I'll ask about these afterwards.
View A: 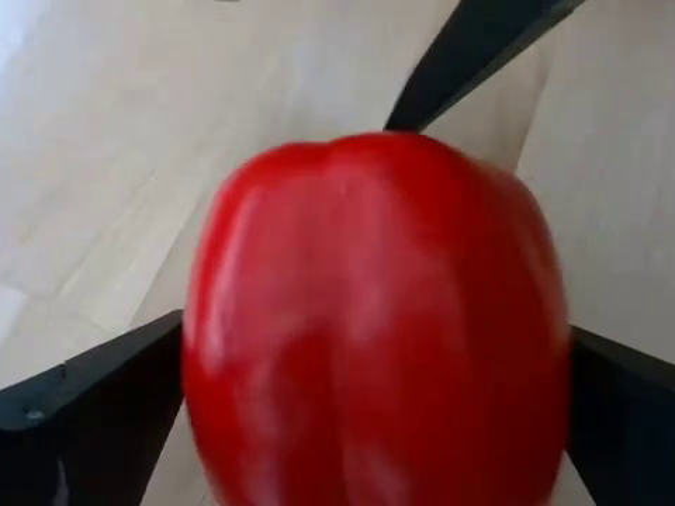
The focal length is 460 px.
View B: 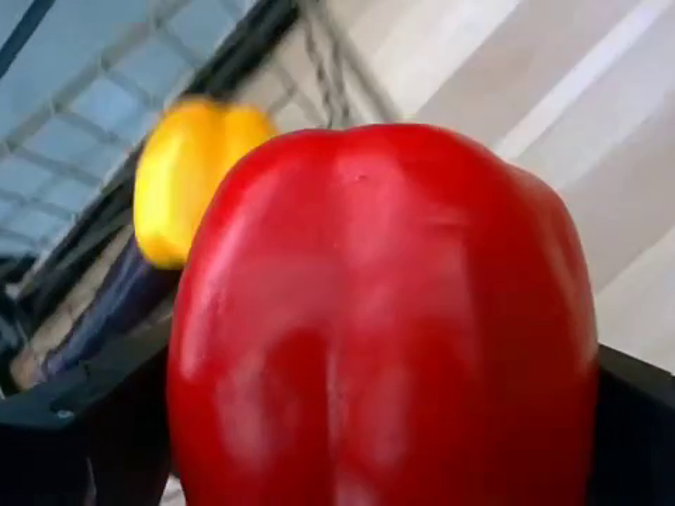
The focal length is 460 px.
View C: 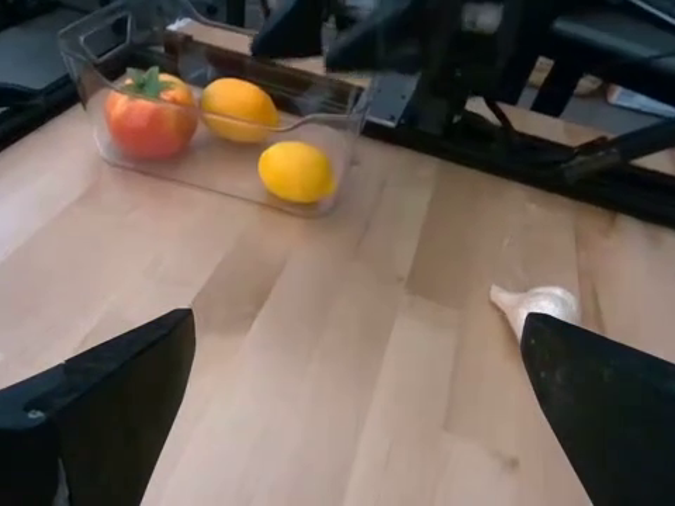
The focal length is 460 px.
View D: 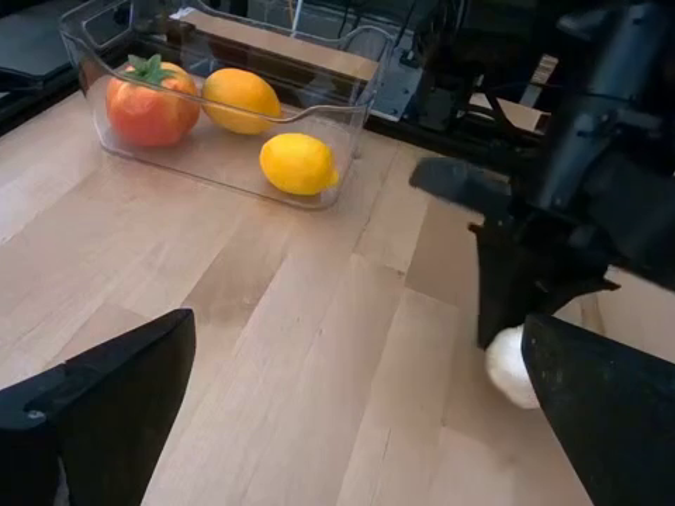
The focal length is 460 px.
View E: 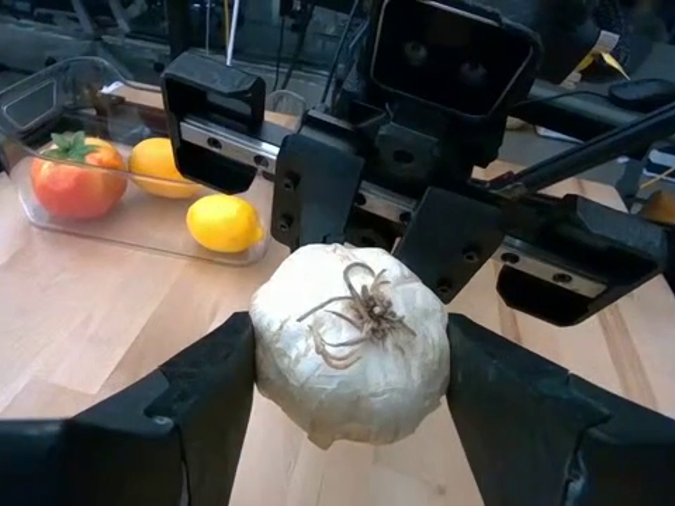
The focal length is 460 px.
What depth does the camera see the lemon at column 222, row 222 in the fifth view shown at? 0.384 meters
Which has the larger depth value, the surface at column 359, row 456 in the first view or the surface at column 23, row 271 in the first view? the surface at column 23, row 271 in the first view
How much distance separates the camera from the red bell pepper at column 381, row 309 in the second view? 0.064 meters
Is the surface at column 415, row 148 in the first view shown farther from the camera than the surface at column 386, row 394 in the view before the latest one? no
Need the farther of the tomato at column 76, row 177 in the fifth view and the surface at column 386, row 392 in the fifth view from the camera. the tomato at column 76, row 177 in the fifth view
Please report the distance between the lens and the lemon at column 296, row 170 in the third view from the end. 0.376 meters
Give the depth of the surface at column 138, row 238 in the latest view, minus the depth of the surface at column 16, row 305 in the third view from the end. 0.121 meters
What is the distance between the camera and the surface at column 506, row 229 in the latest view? 0.153 meters
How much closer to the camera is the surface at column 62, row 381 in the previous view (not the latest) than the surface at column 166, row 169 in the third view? 0.330 meters
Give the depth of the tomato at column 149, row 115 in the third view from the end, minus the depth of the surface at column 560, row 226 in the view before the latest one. 0.125 meters
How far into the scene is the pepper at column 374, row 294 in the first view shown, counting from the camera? 0.069 meters
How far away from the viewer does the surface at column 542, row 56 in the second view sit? 0.267 meters
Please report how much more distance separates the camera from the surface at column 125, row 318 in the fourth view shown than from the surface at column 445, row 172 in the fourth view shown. 0.039 meters
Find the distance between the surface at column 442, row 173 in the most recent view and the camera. 0.161 meters
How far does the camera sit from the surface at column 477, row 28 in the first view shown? 0.076 meters
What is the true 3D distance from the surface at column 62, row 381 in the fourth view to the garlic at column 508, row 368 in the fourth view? 0.255 meters
